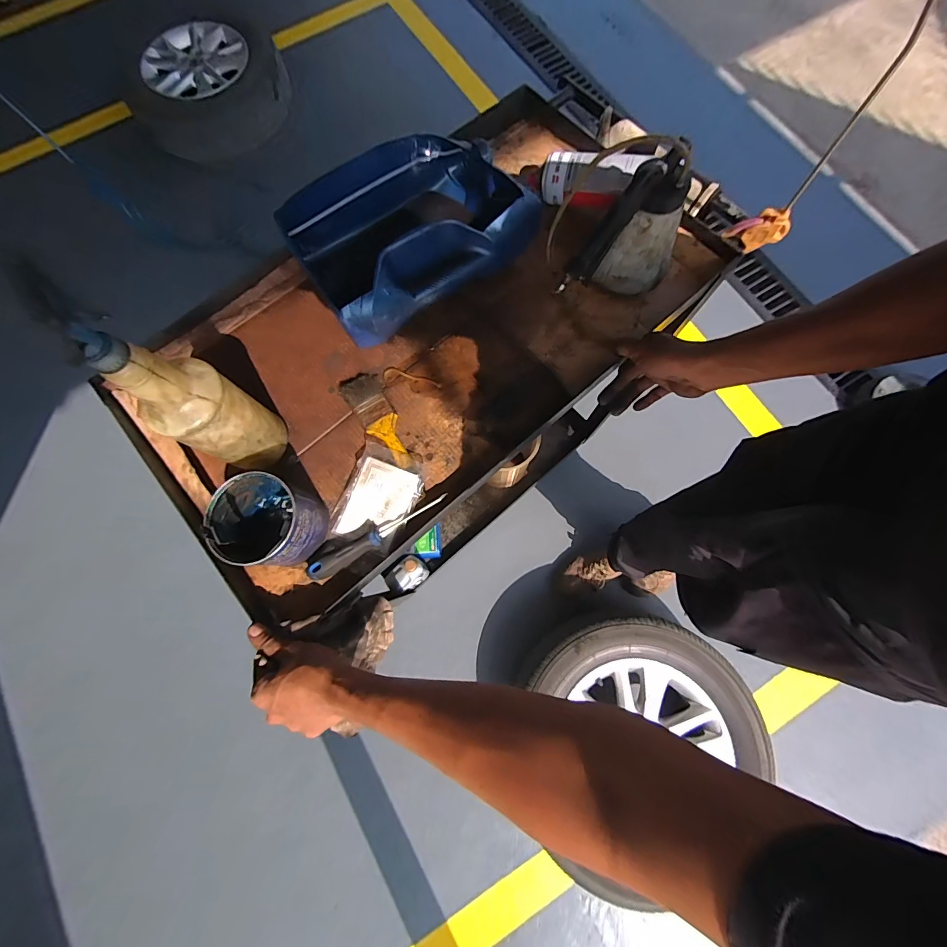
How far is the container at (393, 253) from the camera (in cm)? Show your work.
Opposite edges: (321, 298), (513, 178)
Real size across the view ≈ 32.6 cm
Apparent size = √((513 − 321)² + (298 − 178)²) = 226 px
Focal length ≈ 400 px
Distance = focal length × real size / apparent size = 400 × 32.6 / 226 = 57.7 cm
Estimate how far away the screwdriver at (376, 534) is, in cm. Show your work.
Opposite edges: (310, 579), (445, 493)
Real size across the view ≈ 20.2 cm
Apparent size = √((445 − 310)² + (579 − 493)²) = 160 px
Distance = focal length × real size / apparent size = 400 × 20.2 / 160 = 50.5 cm
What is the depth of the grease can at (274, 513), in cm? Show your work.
Opposite edges: (203, 518), (329, 518)
Real size across the view ≈ 15.0 cm
Apparent size = 329 − 203 = 126 px
Distance = focal length × real size / apparent size = 400 × 15.0 / 126 = 47.6 cm
